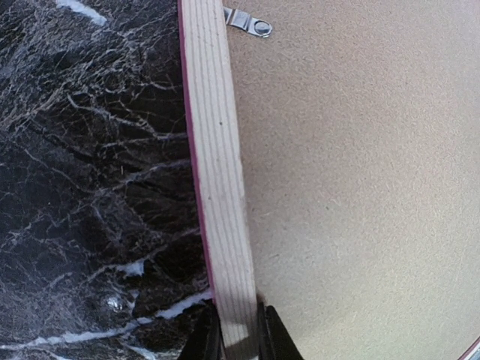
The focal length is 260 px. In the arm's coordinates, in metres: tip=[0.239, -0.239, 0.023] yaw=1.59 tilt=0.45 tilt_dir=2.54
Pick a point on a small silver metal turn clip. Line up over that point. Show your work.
Small silver metal turn clip: at (238, 19)
Going straight down, the gripper lands at: (236, 311)
Offset right in the image ≈ 0.002 m
Offset up in the image ≈ 0.119 m
Image right, in the arm's axes = (cos(yaw), sin(yaw)) = (cos(1.59), sin(1.59)) = (-0.019, 1.000)
Image up, in the arm's axes = (-sin(yaw), cos(yaw)) = (-1.000, -0.019)
Move = offset right * image right + offset up * image up = 0.002 * (-0.019, 1.000) + 0.119 * (-1.000, -0.019) = (-0.119, 0.000) m
New position = tip + move = (0.239, -0.239) + (-0.119, 0.000) = (0.120, -0.239) m
Length of the move = sqrt((-0.119)^2 + 0.000^2) = 0.119 m
Lined up before moving (within 0.02 m)? 0.119 >= 0.02, so no
